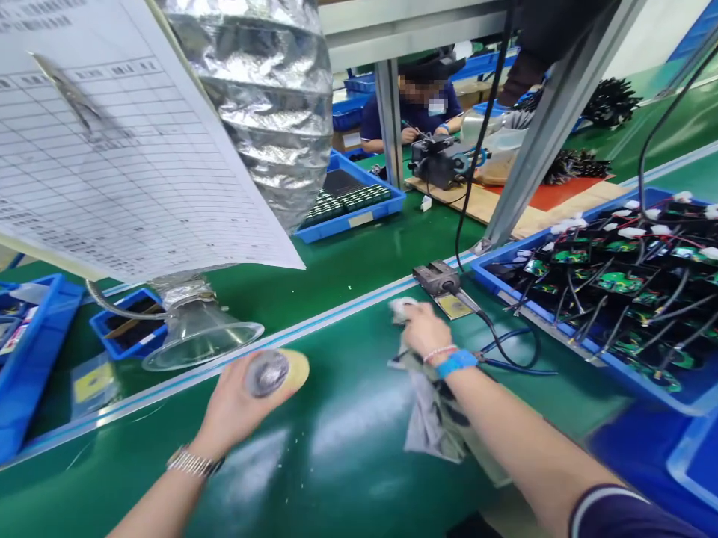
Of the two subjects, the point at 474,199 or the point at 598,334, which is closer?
the point at 598,334

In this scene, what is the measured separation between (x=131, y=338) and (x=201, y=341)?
251 mm

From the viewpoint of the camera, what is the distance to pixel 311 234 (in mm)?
681

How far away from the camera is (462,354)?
31.3cm

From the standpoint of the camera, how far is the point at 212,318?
460mm

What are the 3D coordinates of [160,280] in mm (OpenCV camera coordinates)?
(-369, 29, 459)

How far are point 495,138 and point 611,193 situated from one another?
39.5cm

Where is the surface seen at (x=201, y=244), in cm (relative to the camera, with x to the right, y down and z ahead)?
(-16.7, -3.5, 26.1)

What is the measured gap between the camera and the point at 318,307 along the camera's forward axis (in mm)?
768

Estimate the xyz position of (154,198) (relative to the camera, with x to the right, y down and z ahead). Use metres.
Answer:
(-0.172, -0.078, 0.208)

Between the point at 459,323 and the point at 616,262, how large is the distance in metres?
0.29

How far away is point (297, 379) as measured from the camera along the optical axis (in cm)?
34.0

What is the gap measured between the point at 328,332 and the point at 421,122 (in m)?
1.28

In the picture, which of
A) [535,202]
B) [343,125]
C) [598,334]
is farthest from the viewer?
[343,125]

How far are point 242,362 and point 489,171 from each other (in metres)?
0.92

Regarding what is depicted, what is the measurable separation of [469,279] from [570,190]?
561 millimetres

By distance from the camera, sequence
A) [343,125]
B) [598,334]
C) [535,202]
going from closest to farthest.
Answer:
[598,334]
[535,202]
[343,125]

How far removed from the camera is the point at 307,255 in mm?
731

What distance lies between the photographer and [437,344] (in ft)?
1.20

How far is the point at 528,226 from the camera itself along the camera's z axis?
1.965ft

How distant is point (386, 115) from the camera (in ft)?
1.97

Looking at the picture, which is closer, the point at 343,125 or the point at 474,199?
the point at 474,199

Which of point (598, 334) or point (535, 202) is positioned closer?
point (598, 334)
